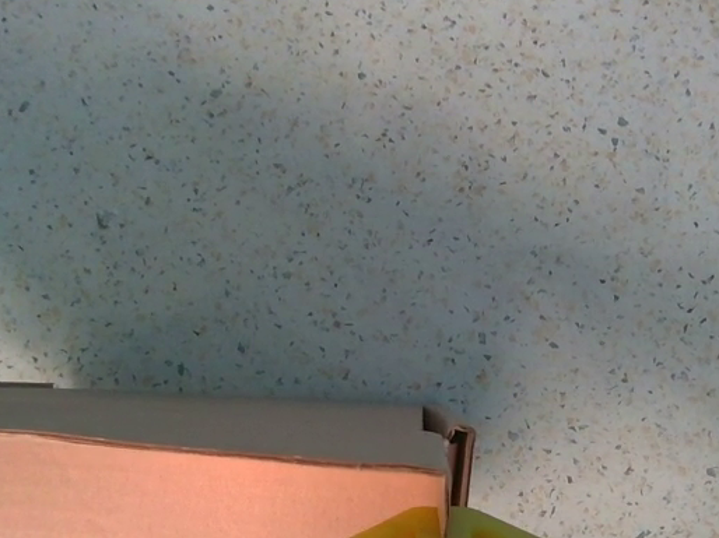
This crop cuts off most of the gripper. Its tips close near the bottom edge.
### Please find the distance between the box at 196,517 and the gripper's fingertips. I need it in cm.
5.0

